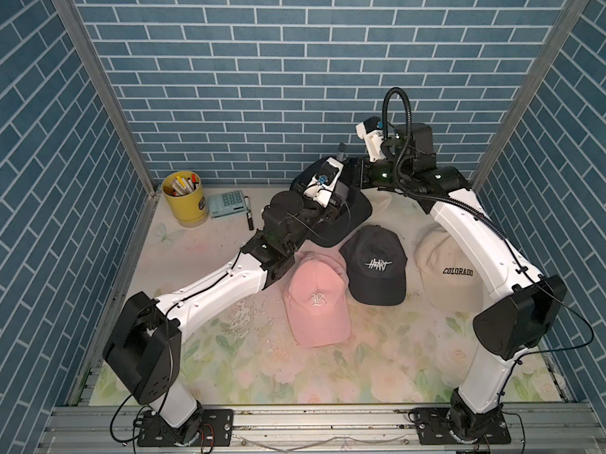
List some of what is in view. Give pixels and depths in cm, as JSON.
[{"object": "teal desk calculator", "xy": [222, 205], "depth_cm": 114.9}, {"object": "yellow pen holder cup", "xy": [182, 191], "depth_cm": 107.0}]
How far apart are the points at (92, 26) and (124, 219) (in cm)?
54.9
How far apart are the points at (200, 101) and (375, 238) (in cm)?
65.8
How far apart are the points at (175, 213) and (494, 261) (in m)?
0.901
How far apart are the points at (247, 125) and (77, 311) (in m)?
0.693
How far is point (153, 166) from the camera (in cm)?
120.1
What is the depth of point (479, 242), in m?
0.516
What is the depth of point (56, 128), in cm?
78.4
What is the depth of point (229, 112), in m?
1.035
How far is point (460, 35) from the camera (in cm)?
87.0
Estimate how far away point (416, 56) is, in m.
0.909
